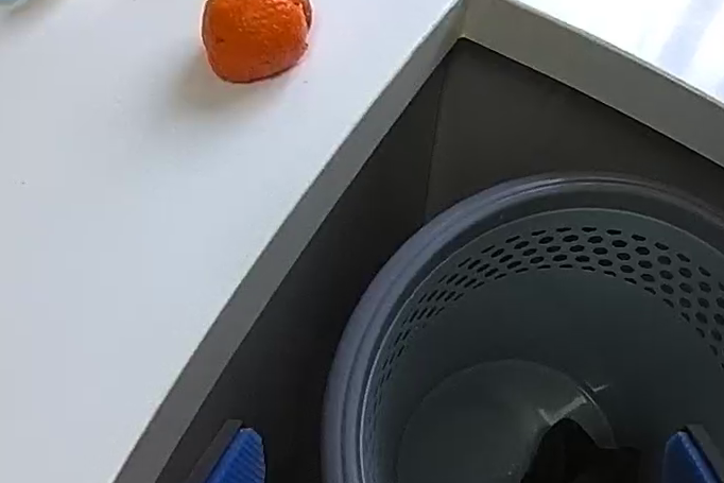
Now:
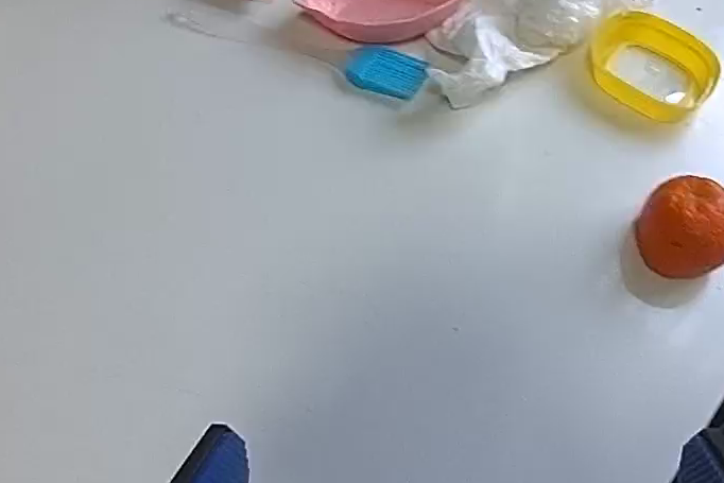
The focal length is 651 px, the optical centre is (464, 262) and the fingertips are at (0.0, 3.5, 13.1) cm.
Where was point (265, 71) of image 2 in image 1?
out of view
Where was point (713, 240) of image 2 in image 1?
[260, 25]
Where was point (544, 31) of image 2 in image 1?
out of view
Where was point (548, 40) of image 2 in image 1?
out of view
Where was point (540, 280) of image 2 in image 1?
[107, 118]
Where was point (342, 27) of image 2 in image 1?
out of view
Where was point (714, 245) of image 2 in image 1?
[263, 30]
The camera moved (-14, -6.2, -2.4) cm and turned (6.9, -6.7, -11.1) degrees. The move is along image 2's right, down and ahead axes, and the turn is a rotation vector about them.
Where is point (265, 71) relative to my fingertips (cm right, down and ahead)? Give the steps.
Match in image 1: out of view, so can't triangulate
Depth ~ 32.5 cm
Right of the camera ~ -10.6 cm
Down from the camera ~ -10.2 cm
From the fingertips = (right, down, depth) - fingertips = (-10.6, -10.2, 32.5) - (0.0, 3.5, 13.1) = (-10.6, -13.7, 19.4) cm
Between the fingers? no
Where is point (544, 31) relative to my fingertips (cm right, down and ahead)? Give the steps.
Match in image 1: out of view, so can't triangulate
Depth ~ 33.0 cm
Right of the camera ~ 4.2 cm
Down from the camera ~ -12.3 cm
From the fingertips = (right, down, depth) - fingertips = (4.2, -12.3, 33.0) - (0.0, 3.5, 13.1) = (4.2, -15.8, 19.9) cm
Between the fingers? no
